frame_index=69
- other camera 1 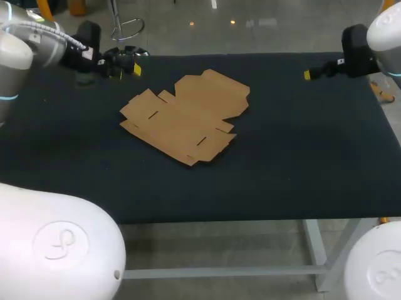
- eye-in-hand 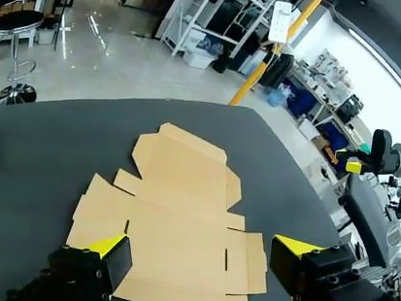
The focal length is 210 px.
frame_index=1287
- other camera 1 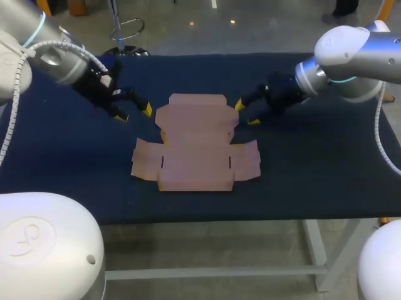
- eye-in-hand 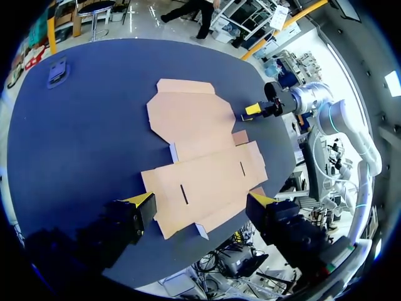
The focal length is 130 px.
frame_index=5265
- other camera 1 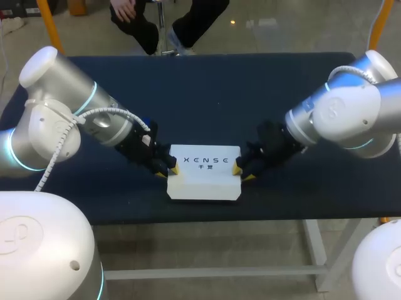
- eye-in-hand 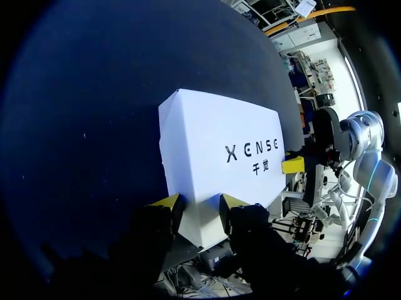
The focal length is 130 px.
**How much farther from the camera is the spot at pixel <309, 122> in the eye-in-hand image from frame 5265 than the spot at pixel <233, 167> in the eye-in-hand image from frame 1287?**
280 centimeters.

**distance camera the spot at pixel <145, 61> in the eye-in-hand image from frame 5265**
Around 12 centimeters.

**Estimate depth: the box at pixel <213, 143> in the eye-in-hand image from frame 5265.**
Around 11 centimeters.

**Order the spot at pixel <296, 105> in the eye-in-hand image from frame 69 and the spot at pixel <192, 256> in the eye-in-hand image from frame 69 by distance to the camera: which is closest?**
The spot at pixel <192, 256> in the eye-in-hand image from frame 69.

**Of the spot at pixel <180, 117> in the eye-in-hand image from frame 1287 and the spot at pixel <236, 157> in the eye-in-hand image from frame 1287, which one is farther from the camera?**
The spot at pixel <236, 157> in the eye-in-hand image from frame 1287.

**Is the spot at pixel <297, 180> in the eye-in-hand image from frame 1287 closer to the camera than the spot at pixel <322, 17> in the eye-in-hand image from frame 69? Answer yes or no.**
Yes.

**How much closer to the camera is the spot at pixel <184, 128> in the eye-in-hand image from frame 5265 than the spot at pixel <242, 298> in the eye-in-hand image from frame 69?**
20 centimeters.

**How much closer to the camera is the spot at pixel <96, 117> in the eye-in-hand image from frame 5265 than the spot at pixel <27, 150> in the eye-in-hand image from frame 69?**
18 centimeters.

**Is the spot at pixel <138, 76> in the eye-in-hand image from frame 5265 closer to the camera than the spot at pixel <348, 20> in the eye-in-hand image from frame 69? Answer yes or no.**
Yes.

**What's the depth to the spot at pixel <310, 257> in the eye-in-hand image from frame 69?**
Around 7 centimeters.

